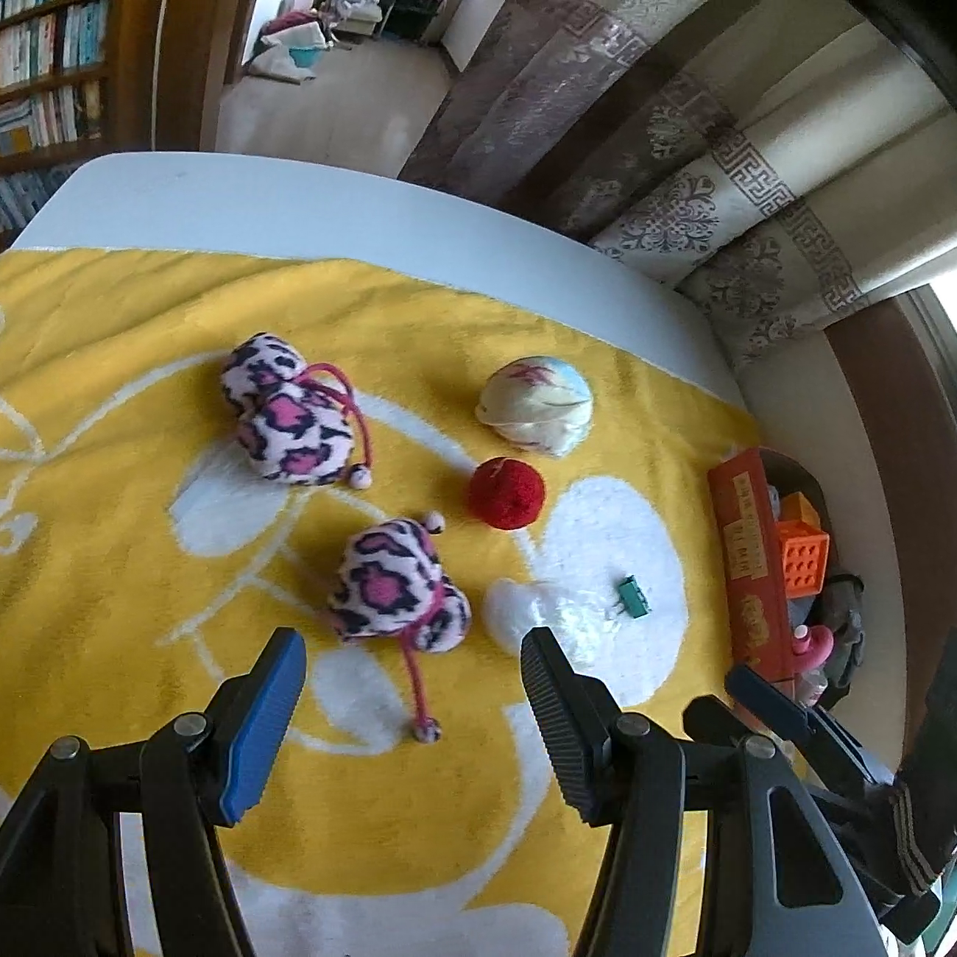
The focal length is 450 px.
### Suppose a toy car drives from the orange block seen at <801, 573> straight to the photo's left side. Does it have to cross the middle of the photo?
yes

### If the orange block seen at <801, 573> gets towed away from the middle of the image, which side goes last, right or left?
left

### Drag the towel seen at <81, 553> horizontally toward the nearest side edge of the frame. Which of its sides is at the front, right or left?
left

